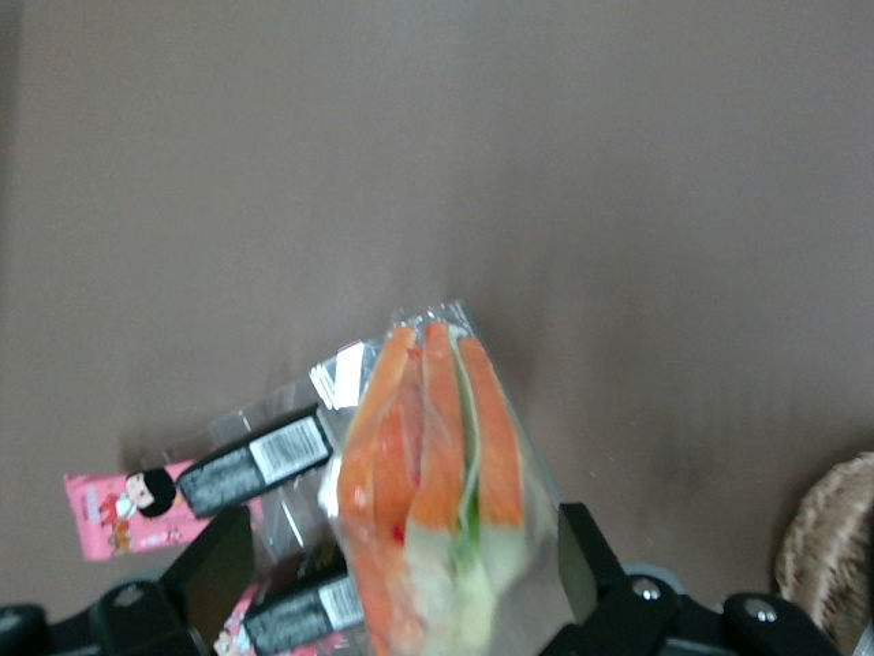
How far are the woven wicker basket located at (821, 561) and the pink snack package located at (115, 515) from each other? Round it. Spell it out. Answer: forty-four centimetres
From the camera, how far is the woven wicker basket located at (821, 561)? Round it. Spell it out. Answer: thirty-three centimetres
